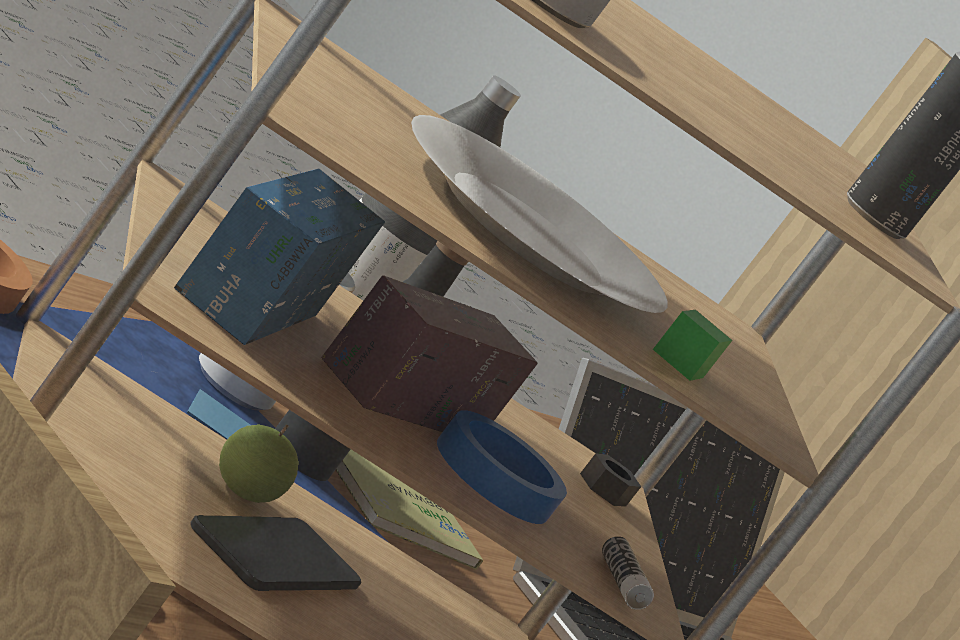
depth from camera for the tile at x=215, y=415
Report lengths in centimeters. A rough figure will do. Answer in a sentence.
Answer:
I'd estimate 259 centimetres.
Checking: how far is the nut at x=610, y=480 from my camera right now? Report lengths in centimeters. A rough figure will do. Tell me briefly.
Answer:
Somewhere near 247 centimetres.
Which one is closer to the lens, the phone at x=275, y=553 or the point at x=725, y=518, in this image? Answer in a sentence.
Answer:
The phone at x=275, y=553 is closer.
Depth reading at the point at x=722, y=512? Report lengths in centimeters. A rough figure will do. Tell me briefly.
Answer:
Estimated at 290 centimetres.
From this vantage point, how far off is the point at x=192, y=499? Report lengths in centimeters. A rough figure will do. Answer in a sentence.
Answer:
I'd estimate 239 centimetres.
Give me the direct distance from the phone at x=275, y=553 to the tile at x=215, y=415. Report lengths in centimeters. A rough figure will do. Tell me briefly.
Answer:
24 centimetres
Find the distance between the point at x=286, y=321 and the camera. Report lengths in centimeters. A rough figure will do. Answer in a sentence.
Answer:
Its depth is about 231 centimetres.
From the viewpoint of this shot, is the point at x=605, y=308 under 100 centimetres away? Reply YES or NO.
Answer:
NO
